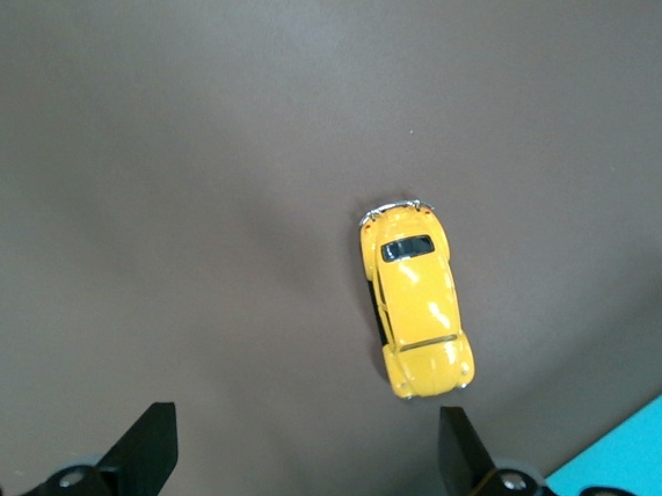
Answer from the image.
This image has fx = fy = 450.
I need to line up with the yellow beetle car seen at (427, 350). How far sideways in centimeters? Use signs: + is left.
-5.7

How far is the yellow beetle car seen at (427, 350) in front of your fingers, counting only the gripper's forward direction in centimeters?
7.2

